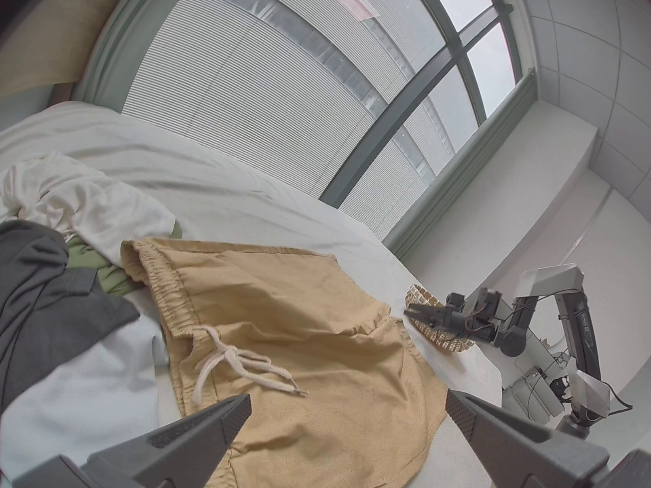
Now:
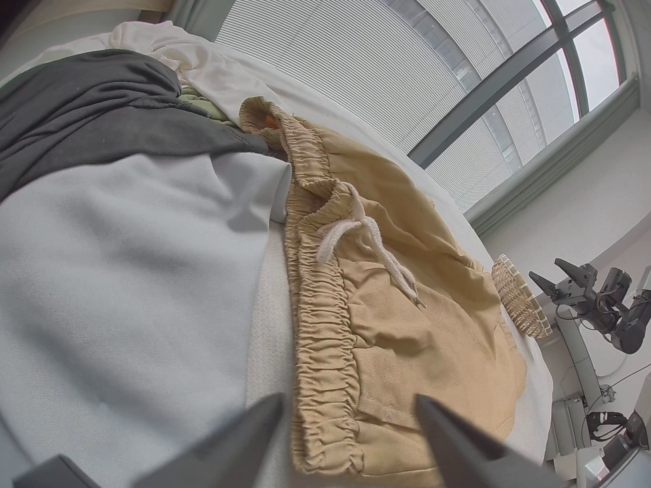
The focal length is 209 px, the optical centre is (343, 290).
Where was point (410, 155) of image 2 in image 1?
[326, 192]
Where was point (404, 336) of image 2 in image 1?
[272, 438]
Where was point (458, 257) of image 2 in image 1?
[338, 333]
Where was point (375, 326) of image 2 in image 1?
[245, 439]
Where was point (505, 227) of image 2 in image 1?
[426, 242]
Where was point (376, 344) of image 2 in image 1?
[249, 450]
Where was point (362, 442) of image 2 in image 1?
out of view
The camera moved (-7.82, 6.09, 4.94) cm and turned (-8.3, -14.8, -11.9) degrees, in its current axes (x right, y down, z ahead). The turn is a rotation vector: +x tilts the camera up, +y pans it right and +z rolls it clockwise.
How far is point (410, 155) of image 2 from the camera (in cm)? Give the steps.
In image 1: (326, 192)
Lens distortion: too large to triangulate
Estimated depth ≈ 124.8 cm
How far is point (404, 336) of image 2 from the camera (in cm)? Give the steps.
In image 1: (272, 438)
Lens distortion: too large to triangulate
Estimated depth ≈ 13.0 cm
